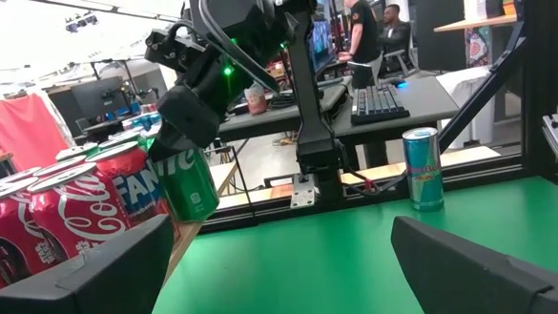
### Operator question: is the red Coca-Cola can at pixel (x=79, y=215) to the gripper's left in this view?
Yes.

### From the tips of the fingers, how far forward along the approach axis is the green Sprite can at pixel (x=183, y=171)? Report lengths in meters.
0.256

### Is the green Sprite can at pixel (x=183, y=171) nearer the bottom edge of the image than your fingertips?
No.

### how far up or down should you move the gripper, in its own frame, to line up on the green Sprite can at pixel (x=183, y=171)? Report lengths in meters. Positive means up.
-0.069

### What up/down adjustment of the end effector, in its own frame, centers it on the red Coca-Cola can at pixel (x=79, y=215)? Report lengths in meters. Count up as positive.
-0.054

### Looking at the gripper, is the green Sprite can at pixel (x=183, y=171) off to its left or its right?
left

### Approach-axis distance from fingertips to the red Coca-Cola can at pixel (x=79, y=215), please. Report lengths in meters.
0.114

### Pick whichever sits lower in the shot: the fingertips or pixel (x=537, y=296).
Pixel (x=537, y=296).

